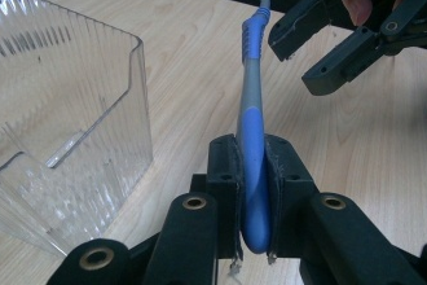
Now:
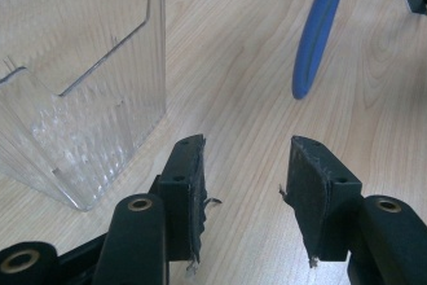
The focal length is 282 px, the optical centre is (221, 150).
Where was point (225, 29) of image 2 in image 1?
[207, 75]
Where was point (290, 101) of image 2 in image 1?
hidden
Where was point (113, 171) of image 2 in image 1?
[104, 222]
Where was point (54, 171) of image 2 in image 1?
[48, 232]
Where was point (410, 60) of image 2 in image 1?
[379, 94]
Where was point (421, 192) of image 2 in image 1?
[394, 222]
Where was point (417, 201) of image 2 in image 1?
[391, 231]
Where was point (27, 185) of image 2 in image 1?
[23, 240]
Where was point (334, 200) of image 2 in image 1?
on the gripper
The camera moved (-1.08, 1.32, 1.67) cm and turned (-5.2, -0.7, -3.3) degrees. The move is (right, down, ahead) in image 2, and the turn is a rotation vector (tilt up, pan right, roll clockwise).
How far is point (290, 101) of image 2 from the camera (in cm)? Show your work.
Same point in image 1: hidden, so can't triangulate
Depth by eye ≈ 24.1 cm
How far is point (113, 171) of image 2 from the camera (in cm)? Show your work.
Same point in image 1: (104, 222)
Lens distortion: small
Corrected for the turn = (104, 222) rotated by (5.2, 0.7, 3.3) degrees = (107, 188)
Parallax in y = 188 - 171 = 17 px
Pixels from centre = 188 - 150 = 38 px
Depth = (focal length × move down - pixels from centre × move ahead) / parallax = (282 × 1.32 - 38 × 1.67) / 17 = (372.24 - 63.46) / 17 = 308.78 / 17 = 18.2 cm
